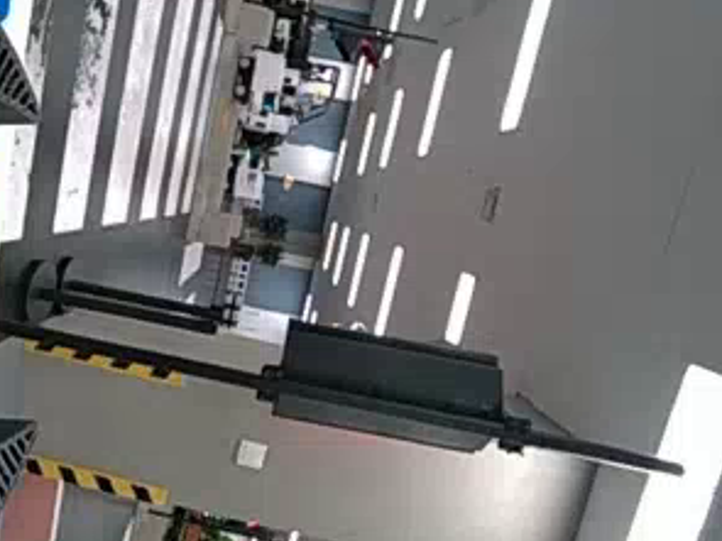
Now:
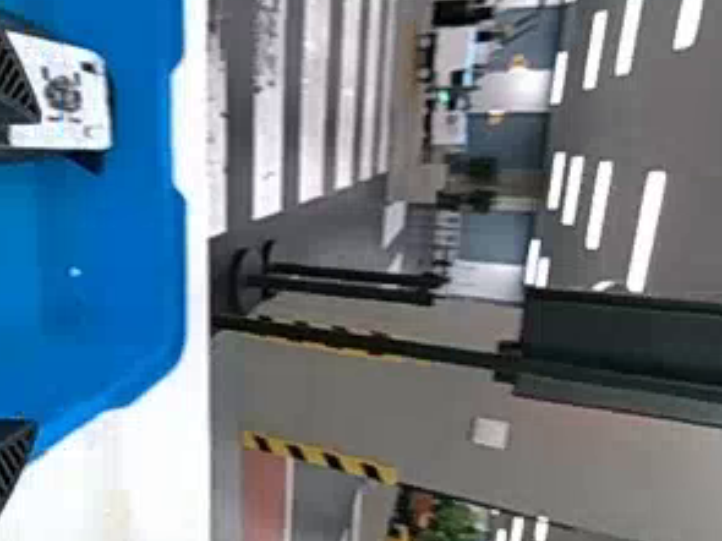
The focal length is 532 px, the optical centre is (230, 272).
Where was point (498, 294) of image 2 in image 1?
[273, 339]
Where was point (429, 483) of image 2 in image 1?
[196, 505]
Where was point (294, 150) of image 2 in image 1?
[104, 174]
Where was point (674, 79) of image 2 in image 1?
[414, 177]
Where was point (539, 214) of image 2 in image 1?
[315, 272]
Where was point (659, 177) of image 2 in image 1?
[399, 252]
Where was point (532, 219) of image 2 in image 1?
[310, 276]
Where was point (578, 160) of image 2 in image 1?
[347, 230]
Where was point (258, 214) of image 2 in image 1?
[58, 228]
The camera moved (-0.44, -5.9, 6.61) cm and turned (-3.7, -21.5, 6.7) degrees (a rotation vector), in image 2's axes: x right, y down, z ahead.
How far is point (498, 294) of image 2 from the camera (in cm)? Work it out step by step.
Same point in image 1: (273, 339)
Lens distortion: small
Corrected for the turn = (273, 339) rotated by (3.7, 21.5, -6.7) degrees = (496, 291)
Shift in y = 291 - 294 = -3 px, too small to triangulate
Depth ≈ 1087.5 cm
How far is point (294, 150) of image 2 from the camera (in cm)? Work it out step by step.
Same point in image 1: (104, 174)
Lens distortion: small
Corrected for the turn = (104, 174) rotated by (3.7, 21.5, -6.7) degrees = (293, 144)
Shift in y = 144 - 150 = -6 px, too small to triangulate
Depth ≈ 313.9 cm
